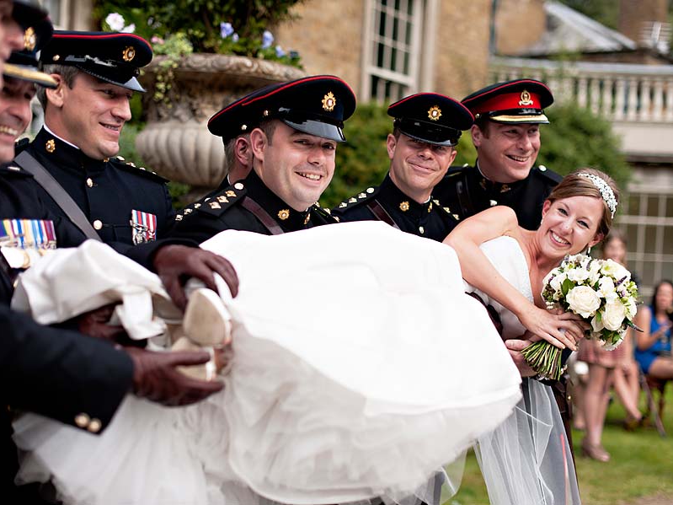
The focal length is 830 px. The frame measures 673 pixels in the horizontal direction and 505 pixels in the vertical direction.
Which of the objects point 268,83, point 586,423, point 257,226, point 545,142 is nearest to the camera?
point 257,226

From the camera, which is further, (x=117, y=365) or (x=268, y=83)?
(x=268, y=83)

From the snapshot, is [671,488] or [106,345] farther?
[671,488]

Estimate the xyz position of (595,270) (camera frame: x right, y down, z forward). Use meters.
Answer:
(1.04, 0.07, 3.30)

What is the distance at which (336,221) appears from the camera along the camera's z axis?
3495 millimetres

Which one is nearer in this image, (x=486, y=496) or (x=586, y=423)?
(x=486, y=496)

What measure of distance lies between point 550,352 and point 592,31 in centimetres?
2227

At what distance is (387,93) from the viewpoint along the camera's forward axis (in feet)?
42.7

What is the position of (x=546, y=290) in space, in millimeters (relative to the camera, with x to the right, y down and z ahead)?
(861, 156, 3382)

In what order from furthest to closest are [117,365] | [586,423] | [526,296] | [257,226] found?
[586,423] → [526,296] → [257,226] → [117,365]

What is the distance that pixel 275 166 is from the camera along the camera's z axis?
9.94 ft

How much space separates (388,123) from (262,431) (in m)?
7.63

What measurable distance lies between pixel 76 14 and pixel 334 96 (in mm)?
6458

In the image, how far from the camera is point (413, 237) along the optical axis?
2.47m

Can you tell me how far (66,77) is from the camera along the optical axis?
318cm

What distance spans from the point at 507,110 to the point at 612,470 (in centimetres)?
471

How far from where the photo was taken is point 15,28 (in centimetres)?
193

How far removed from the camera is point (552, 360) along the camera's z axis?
334 cm

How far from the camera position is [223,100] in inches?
248

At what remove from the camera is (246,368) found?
215 centimetres

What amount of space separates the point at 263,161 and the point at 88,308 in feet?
3.79

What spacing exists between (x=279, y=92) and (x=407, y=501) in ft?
5.13

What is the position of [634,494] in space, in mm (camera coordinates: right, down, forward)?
(2472, 2004, 6820)
